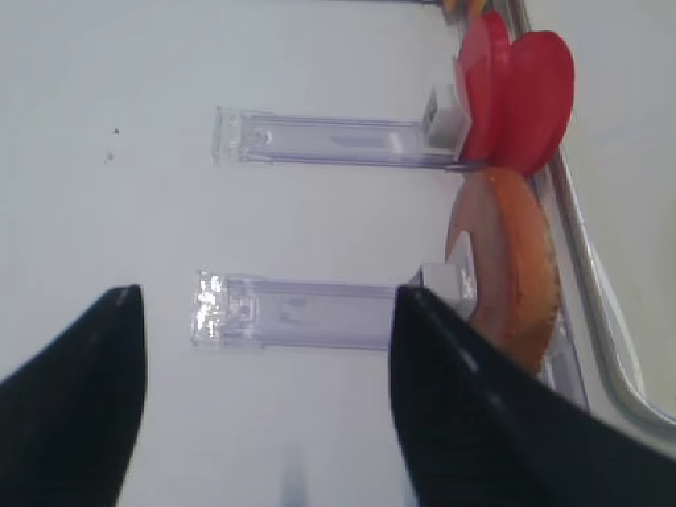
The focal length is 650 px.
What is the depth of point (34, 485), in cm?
6.7
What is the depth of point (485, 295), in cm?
26.6
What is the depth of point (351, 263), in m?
0.35
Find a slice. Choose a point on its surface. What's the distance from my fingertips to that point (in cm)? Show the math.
Where the fingertips would meet: at (269, 310), depth ≈ 12.1 cm
Slice: at (495, 206), depth ≈ 26.1 cm
Ahead = object depth − fingertip depth = 26.1 − 12.1 = 14.0 cm
Right of the fingertips ≈ 9.2 cm
Down from the fingertips ≈ -1.0 cm
Total distance = √(ahead² + right² + down²) = √(14.0² + 9.2² + (-1.0)²) = 16.8 cm
